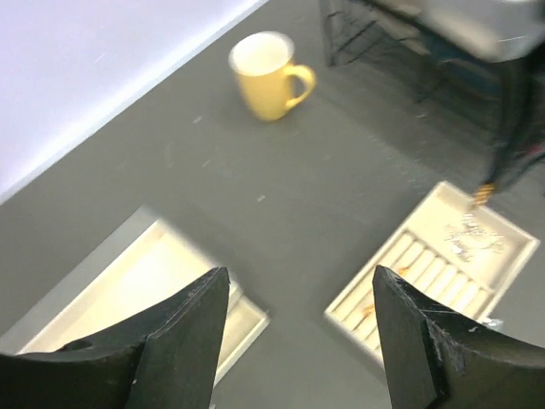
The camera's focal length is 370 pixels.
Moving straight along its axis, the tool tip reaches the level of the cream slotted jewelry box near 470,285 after 146 millimetres.
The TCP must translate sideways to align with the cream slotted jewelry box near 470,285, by 199 millimetres to the right.
